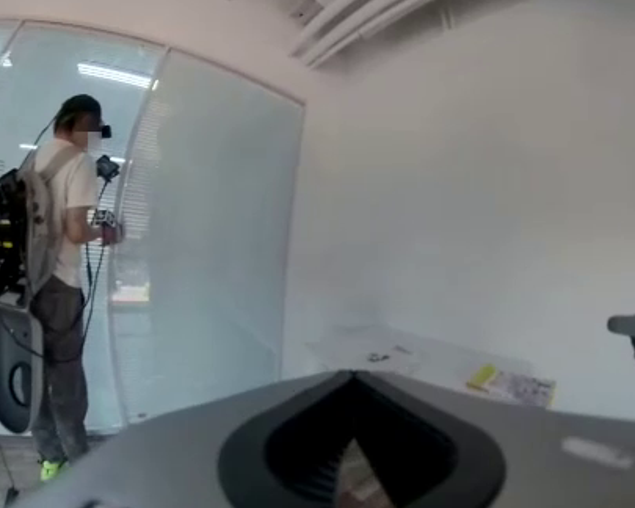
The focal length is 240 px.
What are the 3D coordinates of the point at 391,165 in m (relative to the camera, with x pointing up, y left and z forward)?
(0.530, -0.426, 1.311)

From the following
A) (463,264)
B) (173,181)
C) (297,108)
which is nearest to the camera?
(463,264)

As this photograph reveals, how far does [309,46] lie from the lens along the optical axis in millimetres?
1489

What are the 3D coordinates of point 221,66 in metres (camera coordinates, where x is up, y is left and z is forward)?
(1.201, 0.641, 1.275)

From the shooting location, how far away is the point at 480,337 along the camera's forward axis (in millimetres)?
837

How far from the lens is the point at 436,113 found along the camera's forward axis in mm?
1090

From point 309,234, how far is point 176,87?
1.285 meters

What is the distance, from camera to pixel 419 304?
1092 millimetres

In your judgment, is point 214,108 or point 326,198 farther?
point 326,198

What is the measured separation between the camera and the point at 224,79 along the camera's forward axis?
1.302 metres

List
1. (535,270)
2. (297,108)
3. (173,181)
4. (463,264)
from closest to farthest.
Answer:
(535,270)
(463,264)
(173,181)
(297,108)

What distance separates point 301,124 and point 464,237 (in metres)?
1.379

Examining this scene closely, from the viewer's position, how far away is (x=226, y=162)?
137.3cm

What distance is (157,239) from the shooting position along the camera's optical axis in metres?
1.172

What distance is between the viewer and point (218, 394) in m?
1.366

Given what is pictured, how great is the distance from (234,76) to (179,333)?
162.3cm

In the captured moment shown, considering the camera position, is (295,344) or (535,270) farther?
(295,344)

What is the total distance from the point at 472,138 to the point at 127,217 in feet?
5.778

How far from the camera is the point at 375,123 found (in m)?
1.436

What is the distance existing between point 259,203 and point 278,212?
0.474 ft

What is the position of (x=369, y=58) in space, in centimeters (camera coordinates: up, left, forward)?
(155.1, -36.5, 154.5)

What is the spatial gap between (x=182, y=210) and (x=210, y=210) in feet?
0.523

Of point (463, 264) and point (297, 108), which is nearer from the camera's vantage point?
point (463, 264)
